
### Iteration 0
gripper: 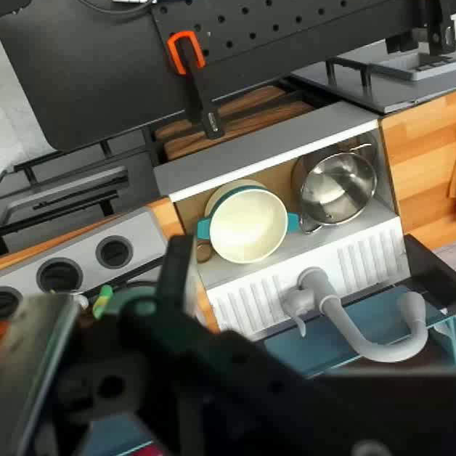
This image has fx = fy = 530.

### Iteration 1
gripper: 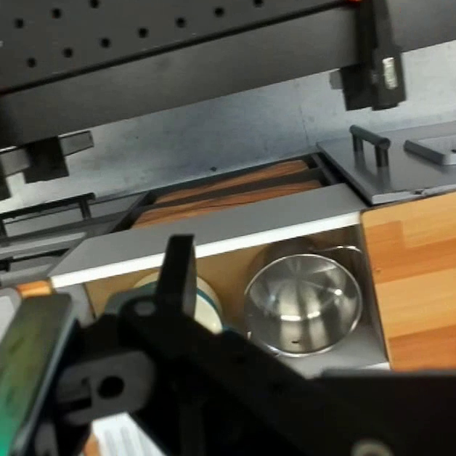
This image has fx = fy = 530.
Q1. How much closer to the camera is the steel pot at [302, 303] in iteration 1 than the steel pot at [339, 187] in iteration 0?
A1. 251 millimeters.

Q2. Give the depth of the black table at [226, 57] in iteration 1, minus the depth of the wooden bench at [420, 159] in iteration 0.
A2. -437 millimeters.

